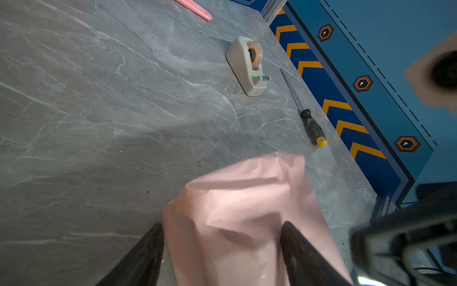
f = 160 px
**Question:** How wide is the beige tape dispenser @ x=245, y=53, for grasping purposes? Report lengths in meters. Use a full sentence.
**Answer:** The width of the beige tape dispenser @ x=245, y=53 is 0.064 m.

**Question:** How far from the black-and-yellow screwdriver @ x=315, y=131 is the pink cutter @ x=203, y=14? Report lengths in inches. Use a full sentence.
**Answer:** Between the pink cutter @ x=203, y=14 and the black-and-yellow screwdriver @ x=315, y=131, the distance is 15.1 in.

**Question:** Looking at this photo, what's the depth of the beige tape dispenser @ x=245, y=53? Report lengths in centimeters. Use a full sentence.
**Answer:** The z-distance from the camera to the beige tape dispenser @ x=245, y=53 is 33.7 cm.

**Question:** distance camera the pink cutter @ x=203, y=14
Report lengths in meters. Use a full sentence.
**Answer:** Seen from the camera, the pink cutter @ x=203, y=14 lies at a depth of 0.389 m.

